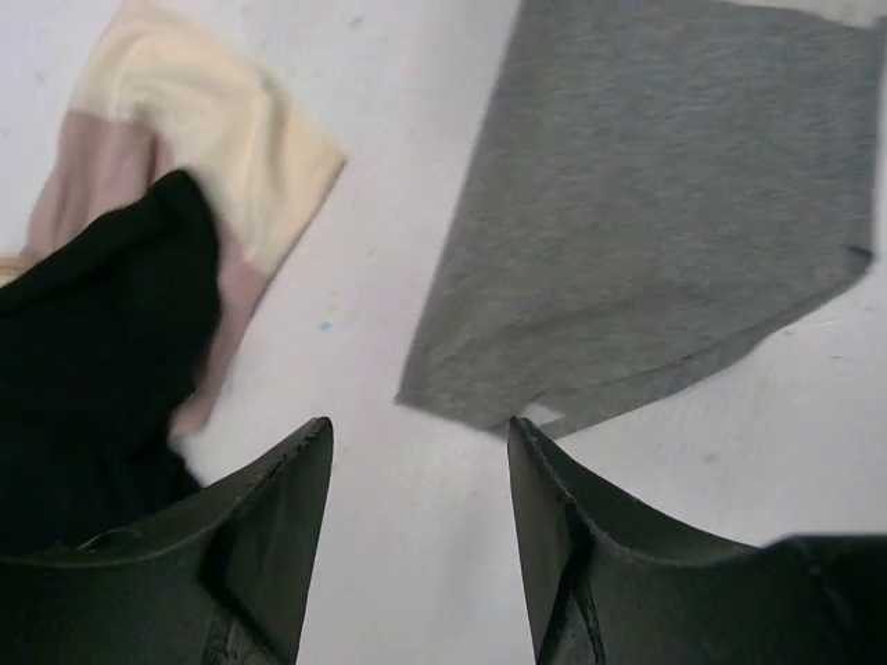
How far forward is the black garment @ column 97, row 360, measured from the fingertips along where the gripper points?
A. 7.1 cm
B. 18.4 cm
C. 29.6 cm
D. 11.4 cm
D
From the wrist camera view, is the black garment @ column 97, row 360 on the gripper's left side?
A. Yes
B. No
A
